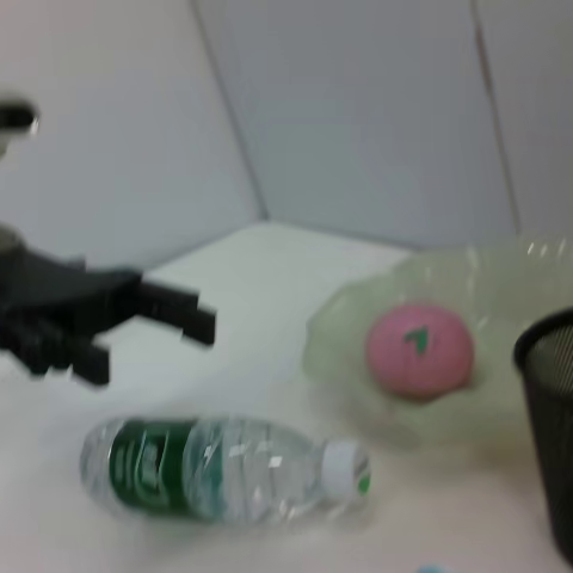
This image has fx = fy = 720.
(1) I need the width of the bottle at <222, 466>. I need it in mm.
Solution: ~59 mm.
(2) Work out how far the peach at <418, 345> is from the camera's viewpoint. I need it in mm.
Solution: ~453 mm.
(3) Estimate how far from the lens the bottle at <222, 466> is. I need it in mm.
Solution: ~407 mm.
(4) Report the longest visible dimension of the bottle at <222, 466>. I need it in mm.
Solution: ~178 mm.
